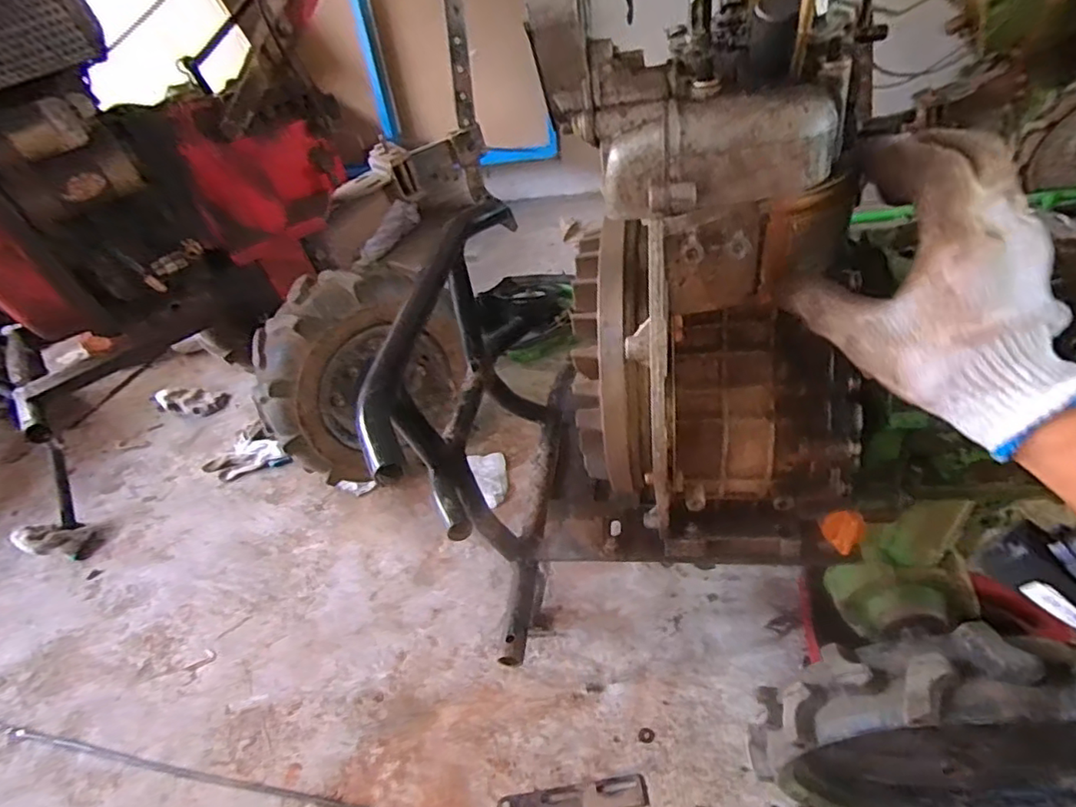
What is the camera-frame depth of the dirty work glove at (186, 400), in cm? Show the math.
Opposite edges: (152, 398), (230, 401)
Real size parallel to the image plane ≈ 15.0 cm
Size in pixels = √((230 − 152)² + (401 − 398)²) = 78 px
Focal length ≈ 580 px
Depth = focal length × real size / size in pixels = 580 × 15.0 / 78 = 111.5 cm
